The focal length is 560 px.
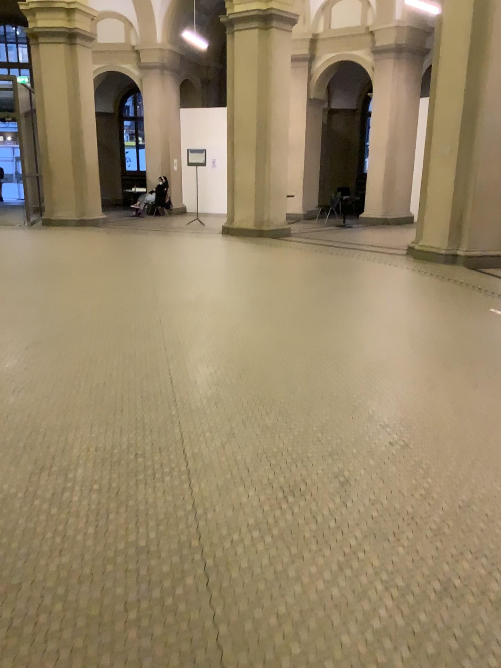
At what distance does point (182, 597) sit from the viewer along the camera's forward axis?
1.83 metres

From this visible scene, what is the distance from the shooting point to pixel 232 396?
344cm

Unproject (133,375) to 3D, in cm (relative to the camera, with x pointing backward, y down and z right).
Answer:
(-376, 33, -79)

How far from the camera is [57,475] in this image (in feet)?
8.37

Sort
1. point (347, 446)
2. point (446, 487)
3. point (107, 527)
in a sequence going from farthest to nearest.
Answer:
point (347, 446), point (446, 487), point (107, 527)

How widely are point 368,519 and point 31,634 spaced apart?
4.22 ft

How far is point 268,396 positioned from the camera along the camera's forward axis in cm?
344

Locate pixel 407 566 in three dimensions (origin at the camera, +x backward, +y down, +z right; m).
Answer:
(-1.99, 0.86, 0.56)

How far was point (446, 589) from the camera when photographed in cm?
188

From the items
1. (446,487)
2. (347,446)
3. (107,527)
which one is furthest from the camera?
(347,446)

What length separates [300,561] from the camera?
2002 mm

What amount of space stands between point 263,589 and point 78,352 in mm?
2769

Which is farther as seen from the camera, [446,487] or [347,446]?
[347,446]

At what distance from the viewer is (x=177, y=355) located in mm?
4160

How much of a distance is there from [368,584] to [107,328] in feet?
11.1

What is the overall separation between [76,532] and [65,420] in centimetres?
105

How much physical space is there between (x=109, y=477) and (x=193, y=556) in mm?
682

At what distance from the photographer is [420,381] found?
3.74 m

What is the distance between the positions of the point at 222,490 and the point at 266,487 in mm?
198

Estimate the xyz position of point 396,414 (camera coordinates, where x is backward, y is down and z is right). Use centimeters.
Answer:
(-322, 51, 85)

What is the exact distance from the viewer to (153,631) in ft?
5.57

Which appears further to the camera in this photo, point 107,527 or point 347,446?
point 347,446
